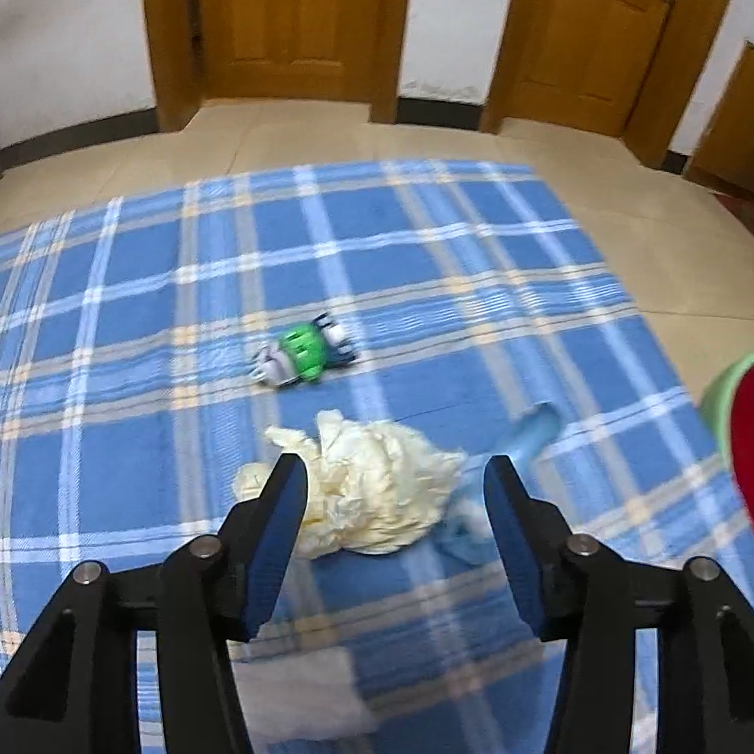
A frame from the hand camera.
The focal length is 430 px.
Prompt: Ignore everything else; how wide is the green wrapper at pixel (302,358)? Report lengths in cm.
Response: 2.7 cm

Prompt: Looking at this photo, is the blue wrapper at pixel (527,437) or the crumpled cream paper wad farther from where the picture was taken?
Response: the blue wrapper

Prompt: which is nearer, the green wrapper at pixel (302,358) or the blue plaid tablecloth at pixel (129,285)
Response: the green wrapper

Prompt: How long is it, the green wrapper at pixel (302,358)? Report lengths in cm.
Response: 4.9 cm

